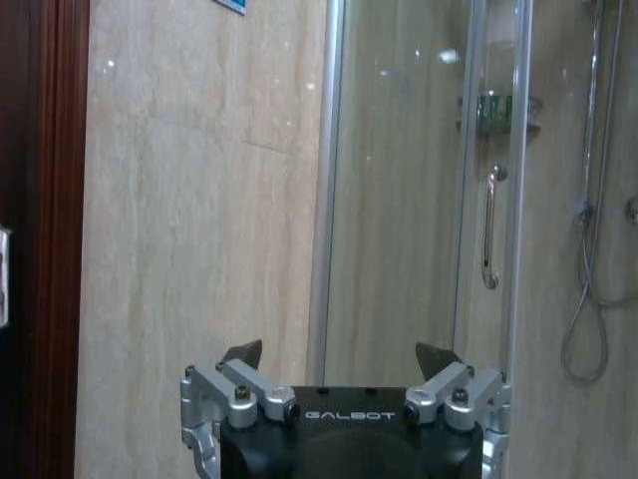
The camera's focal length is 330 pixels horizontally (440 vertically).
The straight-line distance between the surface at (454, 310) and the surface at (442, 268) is 60mm.
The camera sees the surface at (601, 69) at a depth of 1095mm.
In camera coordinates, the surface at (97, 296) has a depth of 566mm.
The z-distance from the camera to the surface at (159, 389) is 635mm.
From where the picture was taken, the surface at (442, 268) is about 597mm away.
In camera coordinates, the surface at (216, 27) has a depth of 672mm.
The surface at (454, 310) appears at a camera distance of 575mm.
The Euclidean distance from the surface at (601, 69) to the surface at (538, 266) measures 538mm.
